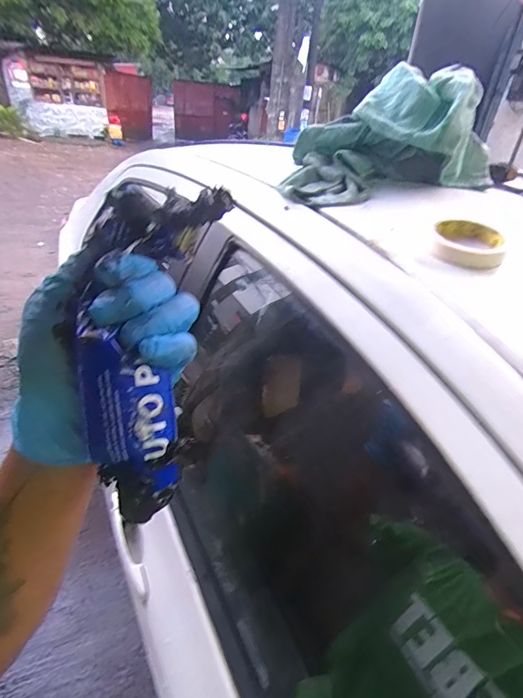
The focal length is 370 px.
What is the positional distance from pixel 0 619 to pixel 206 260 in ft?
1.69

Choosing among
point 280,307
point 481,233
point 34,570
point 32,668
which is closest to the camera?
point 34,570

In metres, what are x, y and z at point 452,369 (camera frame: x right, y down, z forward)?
(0.171, 0.019, 0.333)

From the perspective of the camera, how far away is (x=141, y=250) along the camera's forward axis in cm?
22.6

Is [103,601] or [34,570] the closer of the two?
[34,570]

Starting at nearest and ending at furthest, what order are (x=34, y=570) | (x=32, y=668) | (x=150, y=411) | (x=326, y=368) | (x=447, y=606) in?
(x=150, y=411) < (x=34, y=570) < (x=447, y=606) < (x=32, y=668) < (x=326, y=368)

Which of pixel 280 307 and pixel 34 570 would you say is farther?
pixel 280 307

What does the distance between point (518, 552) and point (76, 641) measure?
147.1 centimetres

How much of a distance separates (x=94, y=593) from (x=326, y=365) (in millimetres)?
1272

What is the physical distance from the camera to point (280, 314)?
241.6cm

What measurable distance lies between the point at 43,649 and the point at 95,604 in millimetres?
175

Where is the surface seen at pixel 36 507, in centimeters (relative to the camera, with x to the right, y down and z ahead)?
(-15.4, 10.8, 25.4)

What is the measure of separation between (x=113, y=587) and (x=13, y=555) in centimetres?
134.6

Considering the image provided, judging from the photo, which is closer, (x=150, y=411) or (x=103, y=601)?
(x=150, y=411)

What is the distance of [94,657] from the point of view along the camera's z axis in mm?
1179

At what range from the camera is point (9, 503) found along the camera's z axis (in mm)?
252

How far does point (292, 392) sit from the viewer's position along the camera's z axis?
2.788 ft

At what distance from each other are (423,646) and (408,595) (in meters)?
0.06

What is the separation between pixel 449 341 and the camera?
0.34 m

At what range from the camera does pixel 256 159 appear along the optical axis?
134.5 centimetres

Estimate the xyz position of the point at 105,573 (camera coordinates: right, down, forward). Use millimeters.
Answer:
(-575, 829, 1370)

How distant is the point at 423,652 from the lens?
1.672ft

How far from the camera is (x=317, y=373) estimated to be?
180.8 centimetres
